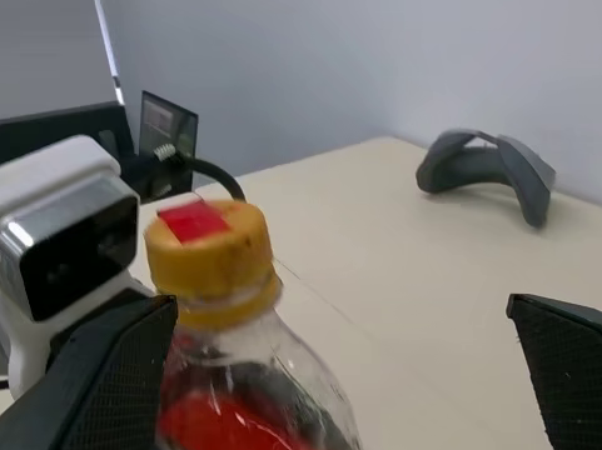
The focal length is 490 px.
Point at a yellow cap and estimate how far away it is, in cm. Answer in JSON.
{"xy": [209, 251], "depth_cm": 12.3}
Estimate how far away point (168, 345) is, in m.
0.10
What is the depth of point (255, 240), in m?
0.13
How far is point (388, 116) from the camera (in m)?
0.83
